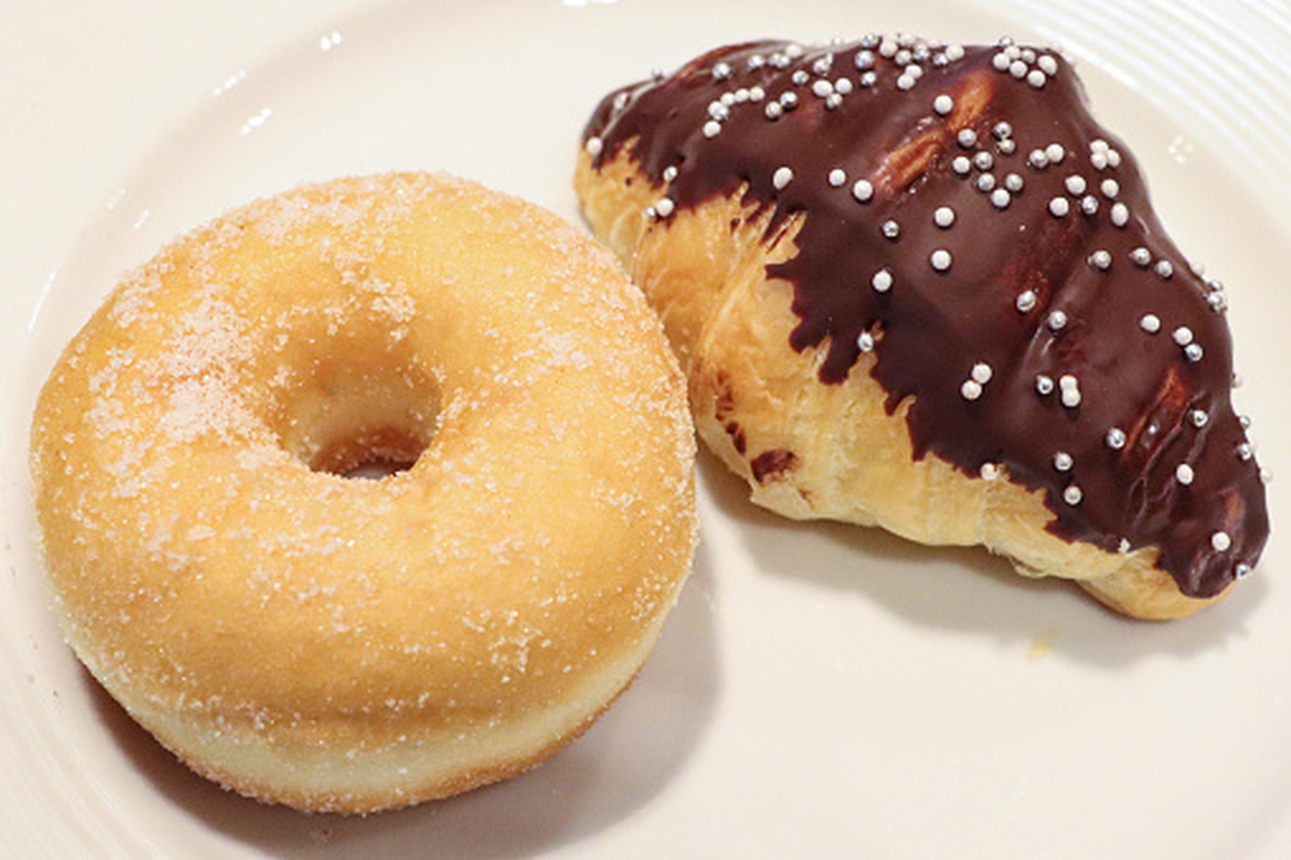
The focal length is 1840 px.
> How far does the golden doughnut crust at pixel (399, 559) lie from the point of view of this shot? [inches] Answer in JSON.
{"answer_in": 8.5}
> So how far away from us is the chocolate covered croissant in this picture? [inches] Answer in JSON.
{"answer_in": 9.4}
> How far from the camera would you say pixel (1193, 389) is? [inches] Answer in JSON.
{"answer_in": 9.6}
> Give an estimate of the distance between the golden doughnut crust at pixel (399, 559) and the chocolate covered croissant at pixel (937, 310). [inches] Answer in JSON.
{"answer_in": 3.1}
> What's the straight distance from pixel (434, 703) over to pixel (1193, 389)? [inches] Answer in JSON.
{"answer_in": 4.2}
